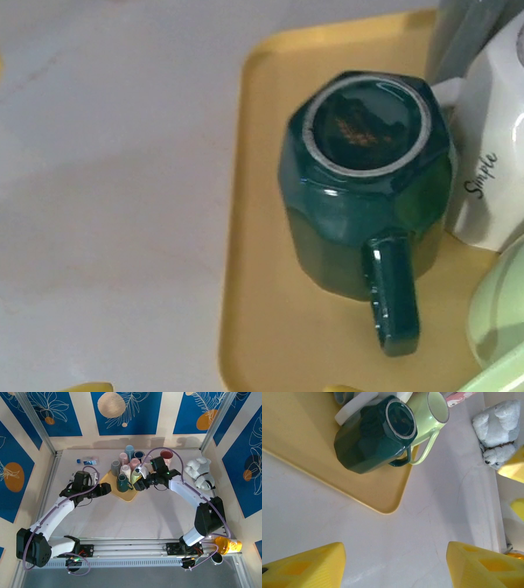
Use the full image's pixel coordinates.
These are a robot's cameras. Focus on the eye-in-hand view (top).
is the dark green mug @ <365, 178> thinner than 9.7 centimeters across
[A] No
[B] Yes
B
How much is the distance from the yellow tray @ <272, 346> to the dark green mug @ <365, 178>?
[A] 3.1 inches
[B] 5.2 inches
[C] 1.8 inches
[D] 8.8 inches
B
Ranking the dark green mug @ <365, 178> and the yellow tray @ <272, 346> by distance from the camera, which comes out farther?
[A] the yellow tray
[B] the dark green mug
A
